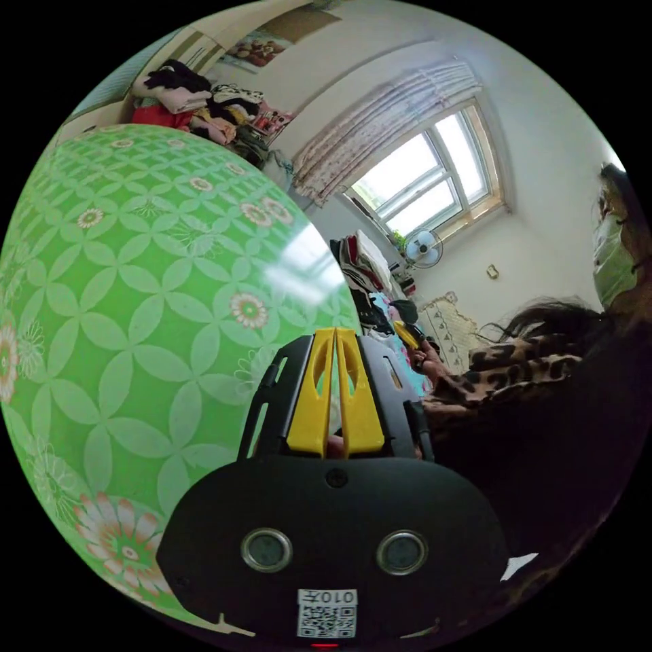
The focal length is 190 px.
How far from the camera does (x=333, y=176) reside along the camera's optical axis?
1454 mm

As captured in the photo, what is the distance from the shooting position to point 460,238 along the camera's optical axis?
7.563ft

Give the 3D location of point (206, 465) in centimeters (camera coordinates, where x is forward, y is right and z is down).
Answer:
(12.8, -11.0, 12.0)

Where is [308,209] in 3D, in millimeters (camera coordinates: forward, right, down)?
(1832, -212, -1348)

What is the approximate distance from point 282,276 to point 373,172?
239.5 cm

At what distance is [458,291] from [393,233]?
1.200 m

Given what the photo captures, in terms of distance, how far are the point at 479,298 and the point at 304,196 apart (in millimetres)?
2380

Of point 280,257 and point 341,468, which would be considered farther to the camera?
point 280,257

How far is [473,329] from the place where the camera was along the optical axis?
1896 mm

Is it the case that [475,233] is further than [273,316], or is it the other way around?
[475,233]

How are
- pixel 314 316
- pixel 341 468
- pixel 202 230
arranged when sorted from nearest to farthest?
pixel 341 468
pixel 202 230
pixel 314 316

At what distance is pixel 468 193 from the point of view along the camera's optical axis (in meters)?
1.920

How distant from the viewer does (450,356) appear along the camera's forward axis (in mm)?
1929

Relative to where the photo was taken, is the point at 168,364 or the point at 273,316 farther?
the point at 273,316

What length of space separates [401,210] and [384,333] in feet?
6.465

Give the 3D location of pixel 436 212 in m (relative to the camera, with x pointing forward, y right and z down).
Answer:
(2.271, 1.628, -1.808)

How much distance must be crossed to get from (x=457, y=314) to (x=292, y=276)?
2.402 metres

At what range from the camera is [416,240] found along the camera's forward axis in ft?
6.543

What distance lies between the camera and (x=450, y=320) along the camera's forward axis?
2.099 meters

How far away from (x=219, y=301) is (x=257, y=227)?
23.0 cm

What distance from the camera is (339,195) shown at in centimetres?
175.7

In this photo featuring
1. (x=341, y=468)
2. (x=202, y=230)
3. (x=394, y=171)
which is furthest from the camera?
(x=394, y=171)

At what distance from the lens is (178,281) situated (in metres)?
0.185
